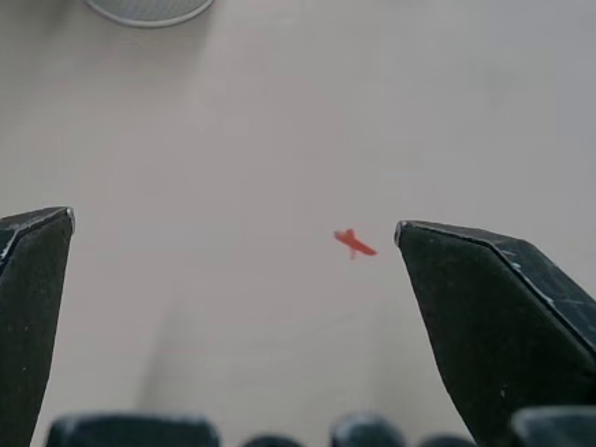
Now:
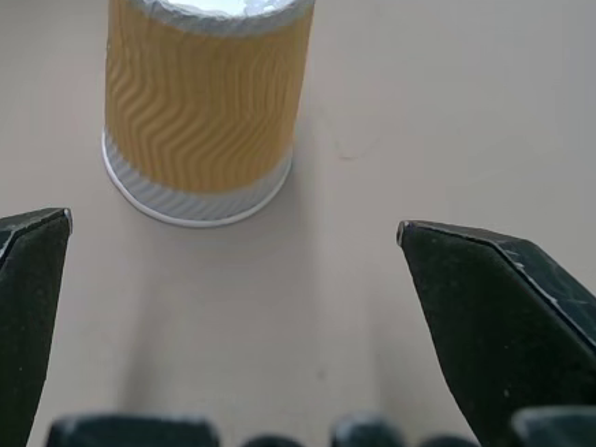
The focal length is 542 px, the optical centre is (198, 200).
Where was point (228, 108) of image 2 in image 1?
moved
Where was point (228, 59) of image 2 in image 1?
moved
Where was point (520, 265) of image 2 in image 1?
on the gripper
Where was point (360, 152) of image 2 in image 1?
hidden
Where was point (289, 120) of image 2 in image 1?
moved
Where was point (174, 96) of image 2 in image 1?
moved
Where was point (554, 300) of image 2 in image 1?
on the gripper
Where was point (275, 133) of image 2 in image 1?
moved
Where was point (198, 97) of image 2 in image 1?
moved
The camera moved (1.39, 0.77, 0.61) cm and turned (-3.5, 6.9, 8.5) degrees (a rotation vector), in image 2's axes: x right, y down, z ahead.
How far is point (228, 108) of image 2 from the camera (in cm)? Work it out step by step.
Same point in image 1: it moved, so can't triangulate
Estimated depth: about 14.4 cm
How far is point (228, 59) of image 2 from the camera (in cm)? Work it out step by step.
Same point in image 1: it moved, so can't triangulate
Estimated depth: about 13.3 cm
